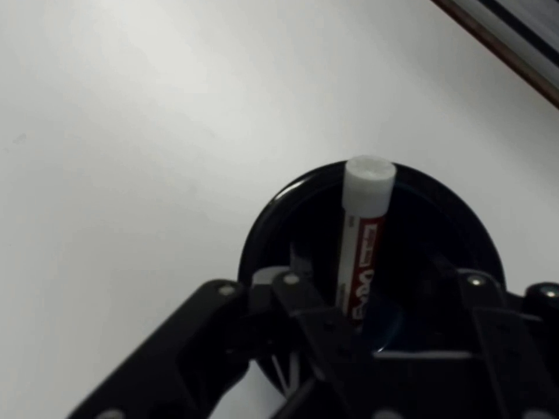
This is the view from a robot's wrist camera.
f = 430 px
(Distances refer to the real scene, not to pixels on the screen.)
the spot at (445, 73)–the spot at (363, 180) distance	189 millimetres
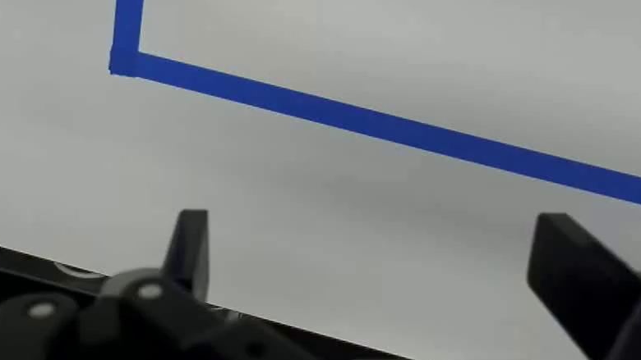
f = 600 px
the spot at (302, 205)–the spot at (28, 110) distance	270 millimetres
